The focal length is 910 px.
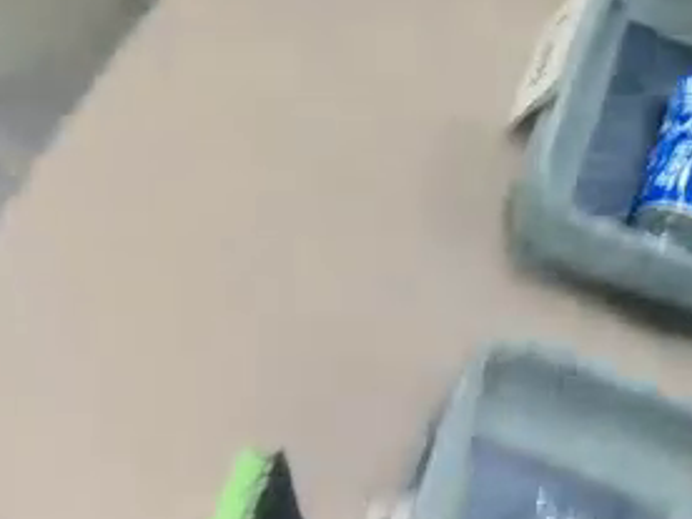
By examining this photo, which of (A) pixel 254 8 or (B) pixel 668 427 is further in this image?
(A) pixel 254 8

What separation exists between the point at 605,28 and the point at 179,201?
0.338m

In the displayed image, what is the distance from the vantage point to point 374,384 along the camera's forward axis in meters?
0.545

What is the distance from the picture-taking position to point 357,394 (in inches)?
21.34

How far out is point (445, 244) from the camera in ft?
1.932

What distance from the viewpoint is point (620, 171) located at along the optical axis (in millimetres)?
607

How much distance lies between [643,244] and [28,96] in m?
1.498

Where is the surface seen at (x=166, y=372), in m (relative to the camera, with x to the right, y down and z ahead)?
(-0.110, 0.068, 0.546)

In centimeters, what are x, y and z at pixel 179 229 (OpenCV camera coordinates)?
(-10.9, -1.9, 58.9)

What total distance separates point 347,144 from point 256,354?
0.162 m

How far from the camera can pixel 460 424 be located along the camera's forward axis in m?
0.427

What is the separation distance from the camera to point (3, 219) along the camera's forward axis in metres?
0.591

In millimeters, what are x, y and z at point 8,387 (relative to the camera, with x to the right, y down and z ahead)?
(-210, 79, 537)

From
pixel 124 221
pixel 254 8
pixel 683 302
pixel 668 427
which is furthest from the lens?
pixel 254 8

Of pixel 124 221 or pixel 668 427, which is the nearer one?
pixel 668 427

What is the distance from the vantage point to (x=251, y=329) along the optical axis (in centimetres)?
55.9

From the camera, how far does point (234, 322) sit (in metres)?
0.561

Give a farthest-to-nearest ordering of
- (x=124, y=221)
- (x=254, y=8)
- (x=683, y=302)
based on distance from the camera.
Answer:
1. (x=254, y=8)
2. (x=124, y=221)
3. (x=683, y=302)

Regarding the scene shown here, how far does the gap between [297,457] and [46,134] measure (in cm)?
133.2

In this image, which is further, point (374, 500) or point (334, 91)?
point (334, 91)

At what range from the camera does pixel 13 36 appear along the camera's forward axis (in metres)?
1.794

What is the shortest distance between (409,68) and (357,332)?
20.9 centimetres

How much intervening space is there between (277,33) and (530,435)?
0.346 metres
